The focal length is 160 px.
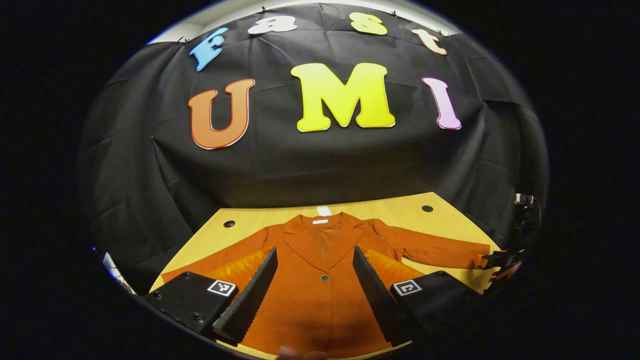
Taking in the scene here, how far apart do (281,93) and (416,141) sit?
556 millimetres

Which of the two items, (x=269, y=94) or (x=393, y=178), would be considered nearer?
(x=269, y=94)

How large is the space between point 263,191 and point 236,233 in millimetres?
229

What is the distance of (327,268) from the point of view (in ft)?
1.128

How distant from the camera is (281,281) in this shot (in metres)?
0.309

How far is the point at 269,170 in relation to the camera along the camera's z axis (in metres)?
0.588

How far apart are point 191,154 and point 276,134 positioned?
42.1cm

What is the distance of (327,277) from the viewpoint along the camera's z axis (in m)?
0.318

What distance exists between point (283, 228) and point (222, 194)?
375 millimetres

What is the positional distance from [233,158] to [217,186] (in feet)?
0.653

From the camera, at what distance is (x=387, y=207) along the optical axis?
634 millimetres

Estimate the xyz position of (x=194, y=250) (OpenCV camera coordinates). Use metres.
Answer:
(-0.461, 0.286, 0.410)

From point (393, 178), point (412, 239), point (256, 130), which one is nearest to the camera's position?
point (412, 239)

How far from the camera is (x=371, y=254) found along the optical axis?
125mm

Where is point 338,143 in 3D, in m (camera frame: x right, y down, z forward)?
(0.069, -0.159, 0.539)

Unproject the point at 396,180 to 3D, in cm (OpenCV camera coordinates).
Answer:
(33.8, -1.2, 63.2)

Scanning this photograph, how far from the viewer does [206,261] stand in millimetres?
359

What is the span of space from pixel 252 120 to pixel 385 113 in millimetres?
485

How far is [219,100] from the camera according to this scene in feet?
1.542

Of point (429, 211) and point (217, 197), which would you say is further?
point (217, 197)

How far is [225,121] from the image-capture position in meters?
0.504

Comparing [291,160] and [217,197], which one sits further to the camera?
[217,197]

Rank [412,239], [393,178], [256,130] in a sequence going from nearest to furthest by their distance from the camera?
[412,239] → [256,130] → [393,178]
